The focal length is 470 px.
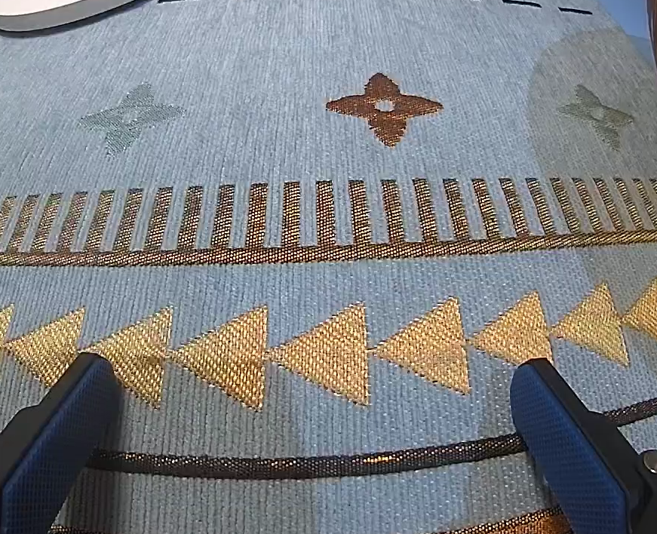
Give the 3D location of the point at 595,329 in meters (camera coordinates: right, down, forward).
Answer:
(0.084, 0.021, 0.128)

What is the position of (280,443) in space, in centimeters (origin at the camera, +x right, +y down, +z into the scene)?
(-1.2, 4.4, 11.0)

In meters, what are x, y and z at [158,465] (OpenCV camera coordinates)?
(-0.042, 0.051, 0.105)

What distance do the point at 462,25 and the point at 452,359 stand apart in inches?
7.11

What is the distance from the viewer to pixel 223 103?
172mm

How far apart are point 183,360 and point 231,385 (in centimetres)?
1.5

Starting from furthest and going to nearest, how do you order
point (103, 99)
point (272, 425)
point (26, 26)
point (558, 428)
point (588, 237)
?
point (26, 26) → point (103, 99) → point (588, 237) → point (272, 425) → point (558, 428)

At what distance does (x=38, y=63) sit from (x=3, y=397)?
173 millimetres

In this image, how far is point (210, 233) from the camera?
141 millimetres

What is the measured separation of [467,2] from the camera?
22.8 cm

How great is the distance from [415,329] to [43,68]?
8.37 inches

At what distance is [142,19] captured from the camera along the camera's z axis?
20.8 centimetres

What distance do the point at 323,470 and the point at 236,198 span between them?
0.088 m

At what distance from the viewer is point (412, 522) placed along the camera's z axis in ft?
0.329

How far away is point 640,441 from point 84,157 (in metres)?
0.213

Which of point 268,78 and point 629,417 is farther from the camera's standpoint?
point 268,78

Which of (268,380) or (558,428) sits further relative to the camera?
(268,380)

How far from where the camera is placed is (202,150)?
0.521 ft

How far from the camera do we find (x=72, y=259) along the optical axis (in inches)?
5.24

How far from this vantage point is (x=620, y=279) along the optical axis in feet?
0.453

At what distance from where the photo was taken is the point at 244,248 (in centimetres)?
13.8

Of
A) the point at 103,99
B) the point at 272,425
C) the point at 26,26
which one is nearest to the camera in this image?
the point at 272,425

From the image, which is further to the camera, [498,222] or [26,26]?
[26,26]
